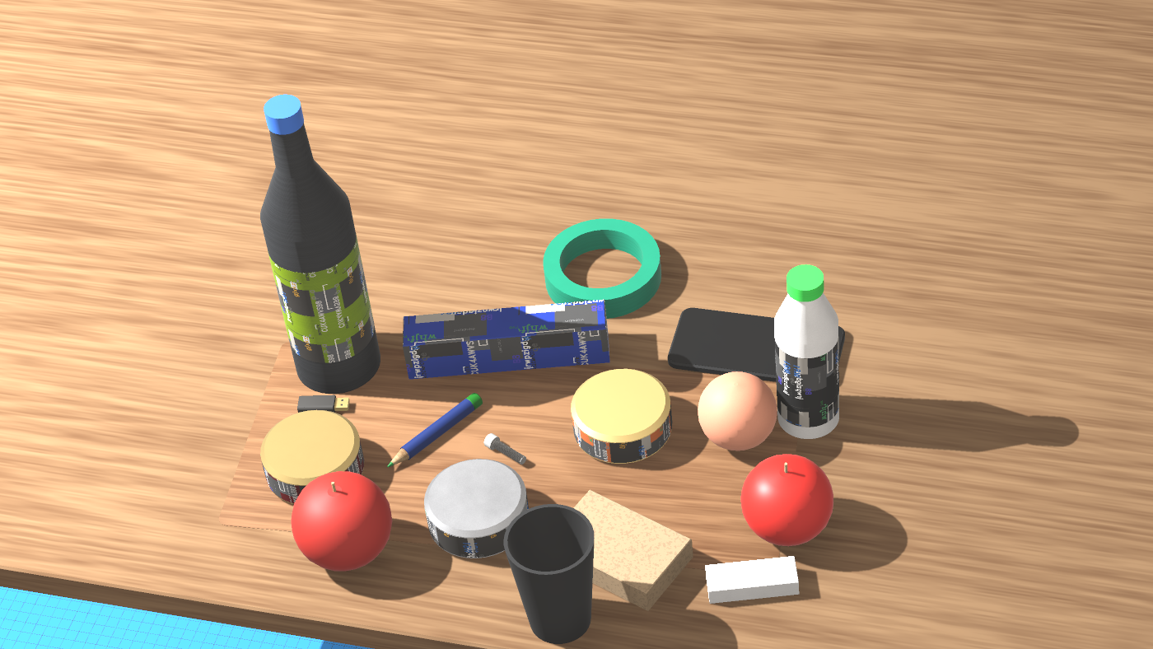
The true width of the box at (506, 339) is 0.06 m.
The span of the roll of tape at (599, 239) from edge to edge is 0.10 m.
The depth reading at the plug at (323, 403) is 2.18 m.
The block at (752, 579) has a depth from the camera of 1.99 m.
